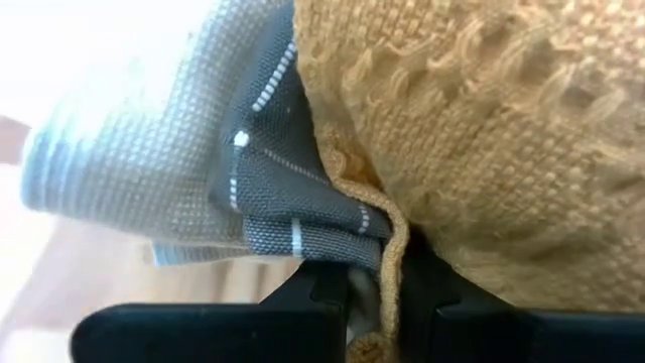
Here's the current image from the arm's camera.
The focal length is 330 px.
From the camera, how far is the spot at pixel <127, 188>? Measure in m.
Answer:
Close to 0.090 m.
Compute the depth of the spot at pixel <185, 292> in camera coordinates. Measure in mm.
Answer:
Its depth is about 266 mm.
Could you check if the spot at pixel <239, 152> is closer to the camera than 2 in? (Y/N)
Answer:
N
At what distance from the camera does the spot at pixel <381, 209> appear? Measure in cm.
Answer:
Estimated at 8.8 cm.
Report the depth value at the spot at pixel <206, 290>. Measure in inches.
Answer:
10.8 in from the camera.
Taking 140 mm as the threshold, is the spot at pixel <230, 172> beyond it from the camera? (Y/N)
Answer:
N
